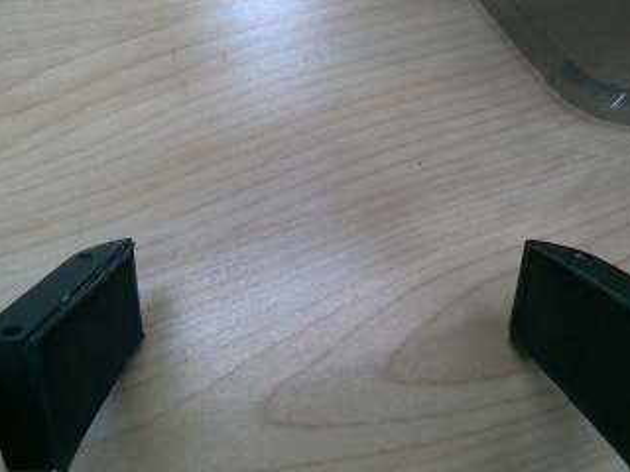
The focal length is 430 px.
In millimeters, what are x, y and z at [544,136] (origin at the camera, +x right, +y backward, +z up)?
(68, -132, 30)

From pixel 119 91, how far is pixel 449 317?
4.64 inches

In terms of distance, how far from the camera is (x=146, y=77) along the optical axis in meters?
0.134

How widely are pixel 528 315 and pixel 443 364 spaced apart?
0.072ft

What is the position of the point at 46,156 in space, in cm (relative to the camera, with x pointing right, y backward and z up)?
(-7.8, -11.8, 2.3)

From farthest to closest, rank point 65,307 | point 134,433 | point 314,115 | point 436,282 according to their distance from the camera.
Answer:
point 314,115 → point 436,282 → point 134,433 → point 65,307

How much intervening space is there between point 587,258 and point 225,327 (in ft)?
0.244

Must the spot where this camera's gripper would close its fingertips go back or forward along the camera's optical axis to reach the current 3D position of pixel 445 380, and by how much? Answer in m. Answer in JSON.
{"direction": "back", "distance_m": 0.017}

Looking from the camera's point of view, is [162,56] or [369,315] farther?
[162,56]

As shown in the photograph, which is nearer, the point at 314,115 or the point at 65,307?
the point at 65,307

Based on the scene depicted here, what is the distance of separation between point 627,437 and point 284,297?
67mm

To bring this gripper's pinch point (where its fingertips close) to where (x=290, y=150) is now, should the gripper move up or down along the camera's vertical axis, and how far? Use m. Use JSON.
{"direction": "up", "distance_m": 0.032}

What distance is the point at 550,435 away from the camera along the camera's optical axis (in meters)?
0.093

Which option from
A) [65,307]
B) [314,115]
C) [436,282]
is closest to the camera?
[65,307]

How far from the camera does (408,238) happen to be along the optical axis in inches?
4.46

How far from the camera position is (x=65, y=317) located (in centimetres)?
6.3

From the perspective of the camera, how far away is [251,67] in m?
0.138

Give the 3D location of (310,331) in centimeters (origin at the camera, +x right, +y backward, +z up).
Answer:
(-0.1, -10.0, -2.2)

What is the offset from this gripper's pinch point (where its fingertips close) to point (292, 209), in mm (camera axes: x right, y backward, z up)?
(-8, -1, 15)

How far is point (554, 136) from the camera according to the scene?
0.132 meters

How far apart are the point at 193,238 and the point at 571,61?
130mm

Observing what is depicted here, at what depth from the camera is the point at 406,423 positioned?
0.092 metres

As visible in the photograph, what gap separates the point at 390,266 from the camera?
0.358ft

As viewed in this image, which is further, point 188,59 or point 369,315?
point 188,59

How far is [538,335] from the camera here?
84 mm

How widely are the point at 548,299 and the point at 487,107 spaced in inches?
3.03

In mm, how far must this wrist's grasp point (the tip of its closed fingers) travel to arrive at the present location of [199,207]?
37
